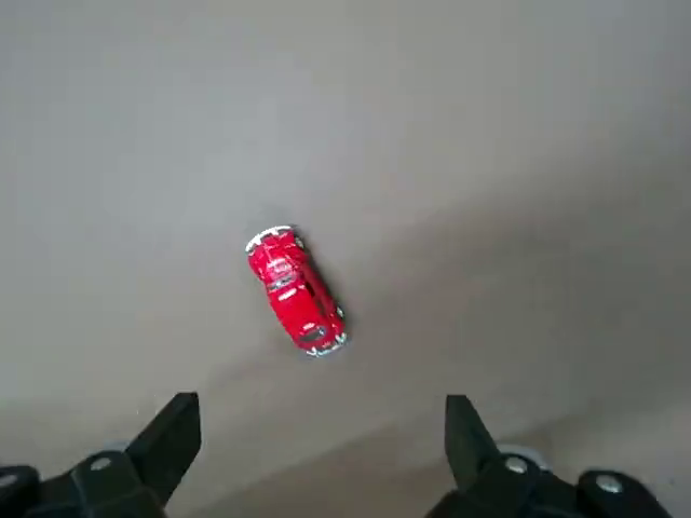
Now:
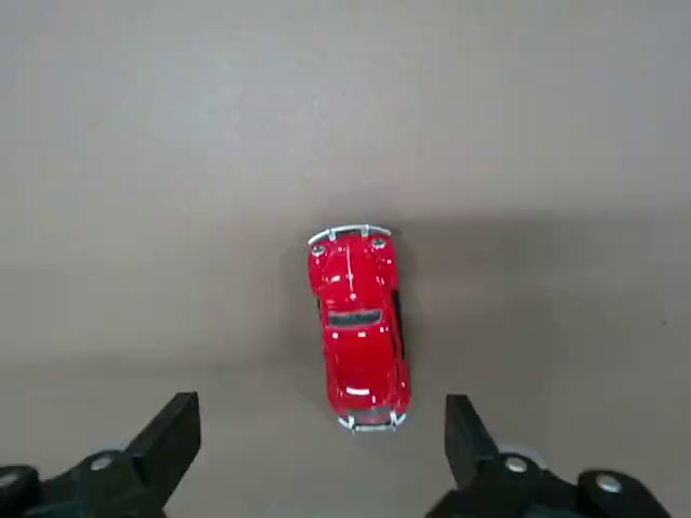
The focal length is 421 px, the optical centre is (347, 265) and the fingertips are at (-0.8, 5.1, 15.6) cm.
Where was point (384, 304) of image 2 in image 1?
[296, 268]
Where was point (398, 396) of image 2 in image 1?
[333, 323]
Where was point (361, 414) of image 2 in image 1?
[313, 342]
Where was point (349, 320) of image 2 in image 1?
[279, 284]
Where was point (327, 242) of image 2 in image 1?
[257, 246]
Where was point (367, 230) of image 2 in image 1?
[276, 230]
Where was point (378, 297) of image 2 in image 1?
[291, 265]
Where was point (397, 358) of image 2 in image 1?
[318, 297]
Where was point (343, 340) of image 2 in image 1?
[281, 298]
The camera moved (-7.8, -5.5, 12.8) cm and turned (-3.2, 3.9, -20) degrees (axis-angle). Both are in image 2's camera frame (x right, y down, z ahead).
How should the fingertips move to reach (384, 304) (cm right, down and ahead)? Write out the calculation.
Same point in image 1: (296, 268)
Lens distortion: small
With the camera's turn undone = (296, 268) rotated by (3.2, -3.9, 20) degrees = (273, 222)
Shift in x = 273 - 384 = -111 px
Pixels from centre = 273 - 347 = -74 px
Depth = (focal length * move right - pixels from centre * move ahead) / shift = (421 * (-7.8) - (-74) * 12.8) / (-111) = (-3283.8 - (-947.2)) / (-111) = -2336.6 / (-111) = 21.1 cm
Right of the camera = (x - centre x) * depth / focal length = (384 - 347) * 21.1 / 421 = 1.9 cm
Down from the camera = (y - centre y) * depth / focal length = (304 - 265) * 21.1 / 421 = 2.0 cm
Offset = (right, down, depth) - fingertips = (1.9, 2.0, 21.1) - (-0.8, 5.1, 15.6) = (2.7, -3.1, 5.5) cm
Between the fingers? no
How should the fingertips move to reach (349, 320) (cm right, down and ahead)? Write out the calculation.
Same point in image 1: (279, 284)
Lens distortion: small
With the camera's turn undone = (279, 284) rotated by (3.2, -3.9, 20) degrees = (251, 231)
Shift in x = 251 - 349 = -98 px
Pixels from centre = 251 - 347 = -96 px
Depth = (focal length * move right - pixels from centre * move ahead) / shift = (421 * (-7.8) - (-96) * 12.8) / (-98) = (-3283.8 - (-1228.8)) / (-98) = -2055 / (-98) = 21.0 cm
Right of the camera = (x - centre x) * depth / focal length = (349 - 347) * 21.0 / 421 = 0.1 cm
Down from the camera = (y - centre y) * depth / focal length = (320 - 265) * 21.0 / 421 = 2.7 cm
Offset = (right, down, depth) - fingertips = (0.1, 2.7, 21.0) - (-0.8, 5.1, 15.6) = (0.9, -2.4, 5.4) cm
Between the fingers? no
